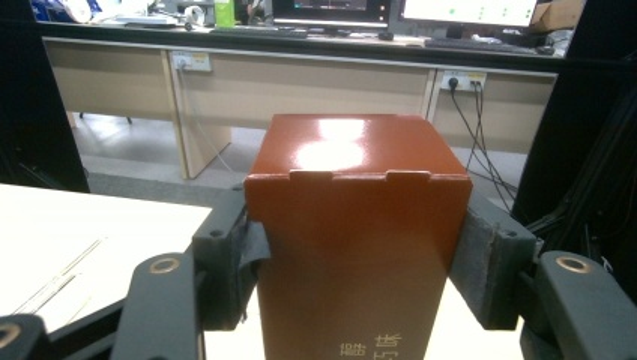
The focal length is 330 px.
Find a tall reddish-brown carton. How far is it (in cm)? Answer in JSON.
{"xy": [359, 183], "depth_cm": 6.9}
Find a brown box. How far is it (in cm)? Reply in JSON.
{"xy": [556, 15], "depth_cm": 147.5}
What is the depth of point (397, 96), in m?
1.438
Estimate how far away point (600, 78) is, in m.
0.919
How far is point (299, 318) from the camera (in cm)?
8.4
